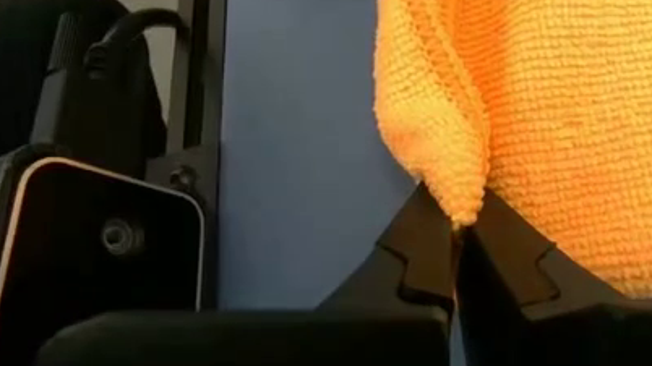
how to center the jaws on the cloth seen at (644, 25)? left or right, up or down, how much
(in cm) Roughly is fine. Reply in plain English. Move the gripper 4 cm to the right and 4 cm up.
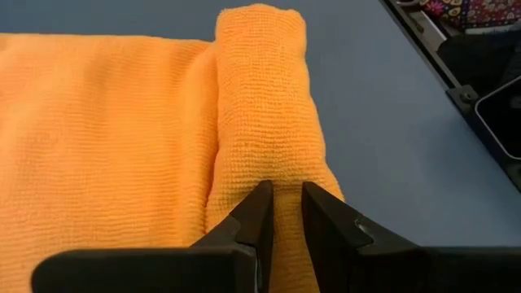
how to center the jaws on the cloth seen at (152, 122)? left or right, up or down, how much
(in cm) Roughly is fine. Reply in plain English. Move the gripper 7 cm to the left and 2 cm up.
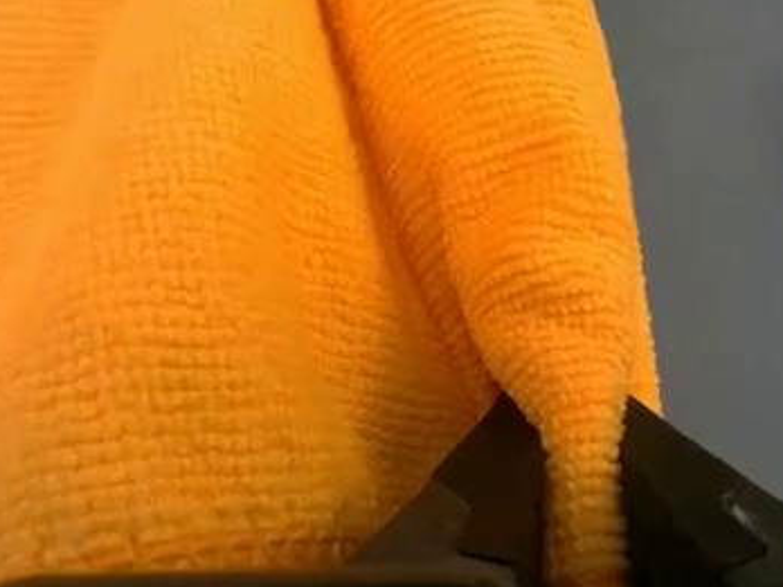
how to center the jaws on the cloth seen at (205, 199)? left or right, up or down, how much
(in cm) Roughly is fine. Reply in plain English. Move the gripper 5 cm to the left and 4 cm up.
